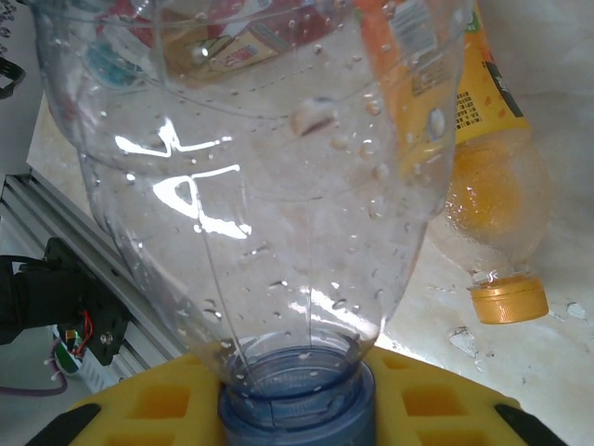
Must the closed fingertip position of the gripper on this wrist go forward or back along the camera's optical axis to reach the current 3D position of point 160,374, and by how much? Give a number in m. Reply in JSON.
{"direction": "back", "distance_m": 0.019}

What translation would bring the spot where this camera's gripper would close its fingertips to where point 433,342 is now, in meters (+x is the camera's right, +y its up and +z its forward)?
(0.081, -0.034, 0.124)

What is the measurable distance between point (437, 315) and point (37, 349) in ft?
1.797

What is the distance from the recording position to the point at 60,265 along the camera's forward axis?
45.3 centimetres

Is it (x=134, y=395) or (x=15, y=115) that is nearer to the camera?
(x=134, y=395)

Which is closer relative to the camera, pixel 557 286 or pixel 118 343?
pixel 557 286

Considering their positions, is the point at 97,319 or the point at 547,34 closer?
the point at 547,34

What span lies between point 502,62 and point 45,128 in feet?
1.933

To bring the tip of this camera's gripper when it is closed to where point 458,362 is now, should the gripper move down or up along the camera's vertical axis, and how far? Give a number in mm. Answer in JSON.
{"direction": "down", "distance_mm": 43}

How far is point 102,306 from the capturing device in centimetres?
40.7

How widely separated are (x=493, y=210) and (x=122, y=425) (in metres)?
0.154

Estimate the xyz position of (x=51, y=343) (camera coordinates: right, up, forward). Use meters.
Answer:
(-0.331, -0.156, 0.486)

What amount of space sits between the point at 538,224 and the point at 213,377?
0.497 feet

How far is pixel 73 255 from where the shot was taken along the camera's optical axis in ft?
1.489

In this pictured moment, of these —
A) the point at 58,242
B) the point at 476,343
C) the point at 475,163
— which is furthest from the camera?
the point at 58,242

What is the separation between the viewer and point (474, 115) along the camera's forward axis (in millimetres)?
156

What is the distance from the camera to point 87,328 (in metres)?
0.418

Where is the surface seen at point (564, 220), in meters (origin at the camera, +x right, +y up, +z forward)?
(0.137, 0.003, 0.185)

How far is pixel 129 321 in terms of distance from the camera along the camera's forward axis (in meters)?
0.395

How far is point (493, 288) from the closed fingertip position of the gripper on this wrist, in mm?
111

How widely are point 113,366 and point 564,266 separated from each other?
0.427 metres

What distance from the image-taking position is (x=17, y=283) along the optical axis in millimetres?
379

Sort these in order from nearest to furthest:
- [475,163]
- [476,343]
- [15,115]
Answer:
[475,163] < [476,343] < [15,115]

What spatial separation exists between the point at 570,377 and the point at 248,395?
19.0 centimetres

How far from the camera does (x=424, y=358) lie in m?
0.220

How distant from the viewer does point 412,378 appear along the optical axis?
72 millimetres

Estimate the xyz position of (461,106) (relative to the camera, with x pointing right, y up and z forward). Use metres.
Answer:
(0.072, 0.053, 0.159)
